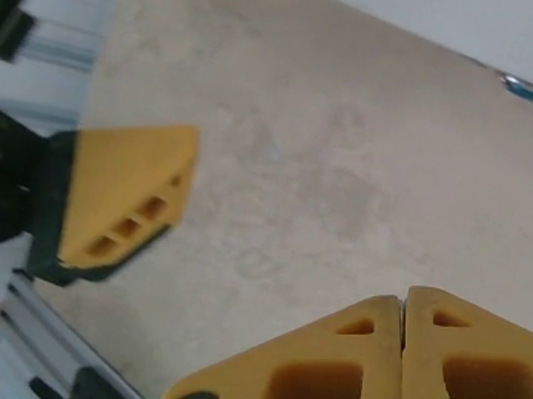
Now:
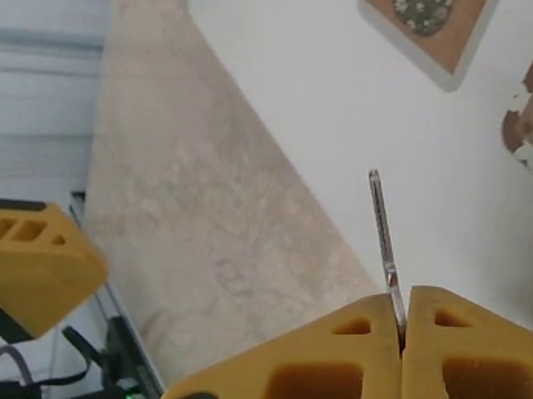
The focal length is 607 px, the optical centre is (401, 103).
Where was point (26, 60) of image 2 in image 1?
out of view
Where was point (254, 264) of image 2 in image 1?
[284, 242]
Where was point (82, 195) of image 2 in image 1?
[23, 272]
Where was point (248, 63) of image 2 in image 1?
out of view
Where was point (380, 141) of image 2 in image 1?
out of view
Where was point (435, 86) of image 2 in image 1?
out of view
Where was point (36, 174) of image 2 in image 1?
out of view
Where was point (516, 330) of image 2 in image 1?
on the gripper
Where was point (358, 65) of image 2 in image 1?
out of view
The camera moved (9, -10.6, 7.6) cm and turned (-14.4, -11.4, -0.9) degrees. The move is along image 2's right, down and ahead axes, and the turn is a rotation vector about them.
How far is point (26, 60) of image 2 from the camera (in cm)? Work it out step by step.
Match in image 1: out of view, so can't triangulate
Estimated depth ≈ 62.8 cm
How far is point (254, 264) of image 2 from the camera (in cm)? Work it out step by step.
Match in image 1: (284, 242)
Lens distortion: small
Corrected for the turn = (284, 242) rotated by (14.4, 11.4, 0.9) degrees = (407, 85)
Parallax in y = 85 - 264 = -179 px
Pixels from centre = 85 - 103 = -18 px
Depth = (focal length * move down - pixels from centre * move ahead) / parallax = (607 * (-10.6) - (-18) * 7.6) / (-179) = (-6434.2 - (-136.8)) / (-179) = -6297.4 / (-179) = 35.2 cm
